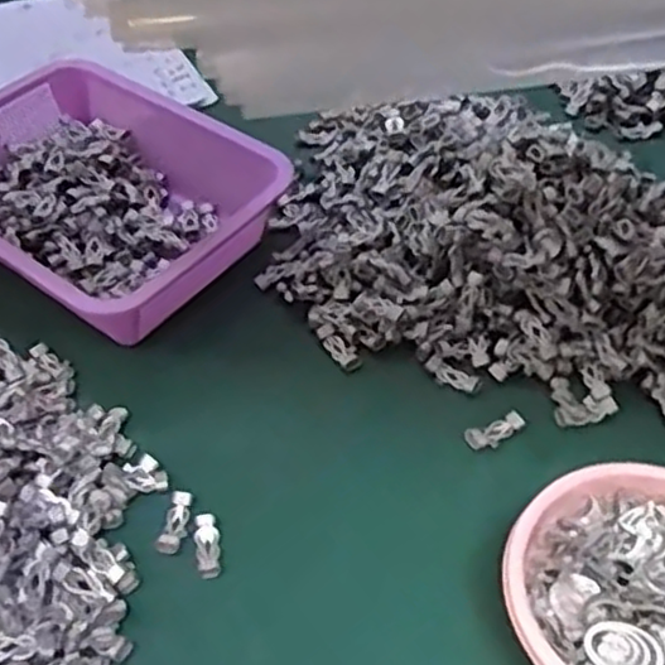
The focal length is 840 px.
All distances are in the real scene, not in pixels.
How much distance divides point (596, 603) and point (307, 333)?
0.996 feet

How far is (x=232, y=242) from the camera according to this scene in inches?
25.52

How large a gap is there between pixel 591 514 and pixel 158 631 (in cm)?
26.7

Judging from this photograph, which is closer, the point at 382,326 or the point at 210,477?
the point at 210,477

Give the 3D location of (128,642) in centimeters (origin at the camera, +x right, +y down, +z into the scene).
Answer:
(-12.3, 18.6, 50.3)

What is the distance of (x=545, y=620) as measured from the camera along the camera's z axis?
47.1 cm

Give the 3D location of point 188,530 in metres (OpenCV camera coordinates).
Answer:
(-0.095, 0.130, 0.553)

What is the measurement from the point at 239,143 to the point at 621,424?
1.241ft

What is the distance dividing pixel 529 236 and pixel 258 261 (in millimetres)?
225

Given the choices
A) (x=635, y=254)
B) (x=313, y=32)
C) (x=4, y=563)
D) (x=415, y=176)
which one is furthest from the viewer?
(x=415, y=176)

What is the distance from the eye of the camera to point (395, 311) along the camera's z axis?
2.101 ft

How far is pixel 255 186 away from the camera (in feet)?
2.400

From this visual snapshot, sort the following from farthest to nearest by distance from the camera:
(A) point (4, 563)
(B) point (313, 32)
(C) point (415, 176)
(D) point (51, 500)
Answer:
(C) point (415, 176), (D) point (51, 500), (A) point (4, 563), (B) point (313, 32)

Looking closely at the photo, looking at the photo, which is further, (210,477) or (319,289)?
(319,289)

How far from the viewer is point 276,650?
51.4 centimetres

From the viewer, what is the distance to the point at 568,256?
2.102 feet

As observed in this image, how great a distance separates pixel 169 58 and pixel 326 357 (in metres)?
0.399

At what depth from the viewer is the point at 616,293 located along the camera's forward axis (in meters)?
0.628

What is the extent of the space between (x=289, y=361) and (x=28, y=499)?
0.709 ft

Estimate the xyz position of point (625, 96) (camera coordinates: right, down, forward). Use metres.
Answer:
(0.284, -0.229, 0.826)

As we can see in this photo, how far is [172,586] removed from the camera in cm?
52.9

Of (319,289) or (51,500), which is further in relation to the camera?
(319,289)

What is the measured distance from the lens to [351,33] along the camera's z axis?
0.242 m
